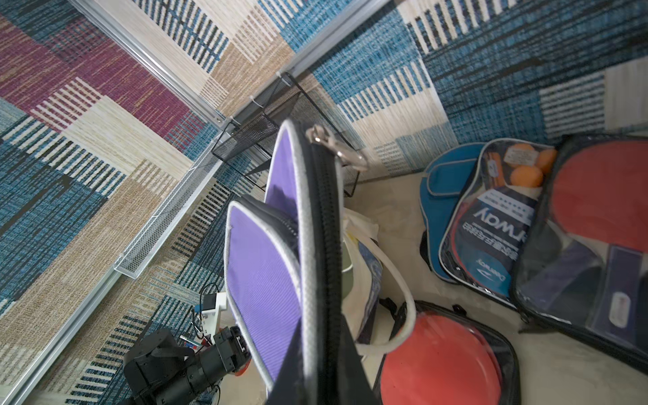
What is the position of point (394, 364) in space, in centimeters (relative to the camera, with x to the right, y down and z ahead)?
(11.9, 24.8, 36.9)

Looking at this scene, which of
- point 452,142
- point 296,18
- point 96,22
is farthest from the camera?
point 96,22

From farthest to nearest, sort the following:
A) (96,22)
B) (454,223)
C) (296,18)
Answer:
(96,22)
(296,18)
(454,223)

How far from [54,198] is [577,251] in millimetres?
980

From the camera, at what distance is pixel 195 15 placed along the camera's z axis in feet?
1.649

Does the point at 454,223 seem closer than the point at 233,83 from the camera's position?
Yes

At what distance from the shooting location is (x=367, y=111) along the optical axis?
554mm

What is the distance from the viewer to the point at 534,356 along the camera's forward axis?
11.63 inches

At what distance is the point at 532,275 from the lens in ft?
0.971

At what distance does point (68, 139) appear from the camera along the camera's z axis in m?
0.557

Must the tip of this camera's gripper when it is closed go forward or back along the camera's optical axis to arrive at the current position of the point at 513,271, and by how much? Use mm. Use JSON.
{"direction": "forward", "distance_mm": 215}

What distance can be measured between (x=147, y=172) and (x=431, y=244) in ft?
2.513

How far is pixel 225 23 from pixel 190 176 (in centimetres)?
40.2

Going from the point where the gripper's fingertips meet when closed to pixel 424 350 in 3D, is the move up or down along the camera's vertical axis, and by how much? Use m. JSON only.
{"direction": "down", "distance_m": 0.167}

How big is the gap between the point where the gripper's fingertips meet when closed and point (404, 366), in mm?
352

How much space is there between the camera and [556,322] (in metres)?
0.267

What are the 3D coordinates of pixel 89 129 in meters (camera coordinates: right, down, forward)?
(-0.594, -0.170, 0.584)

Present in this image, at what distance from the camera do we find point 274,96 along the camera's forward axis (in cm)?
56.5

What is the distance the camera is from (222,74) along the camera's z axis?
0.621 m

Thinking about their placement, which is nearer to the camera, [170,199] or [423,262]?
[423,262]

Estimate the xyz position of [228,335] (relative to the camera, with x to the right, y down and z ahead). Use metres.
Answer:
(-0.168, 0.230, 0.416)

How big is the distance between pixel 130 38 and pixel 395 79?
0.727 m

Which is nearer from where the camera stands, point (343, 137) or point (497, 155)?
point (497, 155)

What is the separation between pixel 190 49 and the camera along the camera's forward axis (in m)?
0.590

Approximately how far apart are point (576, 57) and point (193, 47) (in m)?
0.760

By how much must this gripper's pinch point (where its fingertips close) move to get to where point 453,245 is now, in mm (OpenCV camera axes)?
(215, 18, 274)

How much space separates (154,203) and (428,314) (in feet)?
2.451
